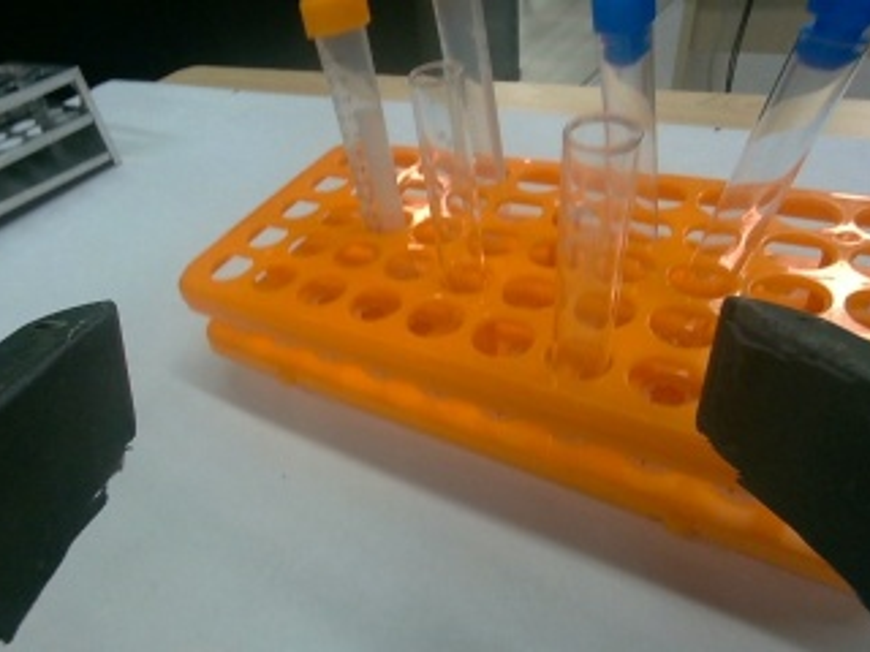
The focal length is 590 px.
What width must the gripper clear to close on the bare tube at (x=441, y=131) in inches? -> 0.6 inches.
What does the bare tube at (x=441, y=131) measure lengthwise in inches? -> 2.8 inches.
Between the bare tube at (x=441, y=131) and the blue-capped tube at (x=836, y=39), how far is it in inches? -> 3.6 inches.
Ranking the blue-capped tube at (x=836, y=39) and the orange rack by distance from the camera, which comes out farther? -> The orange rack.
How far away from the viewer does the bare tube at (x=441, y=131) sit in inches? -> 6.8 inches.
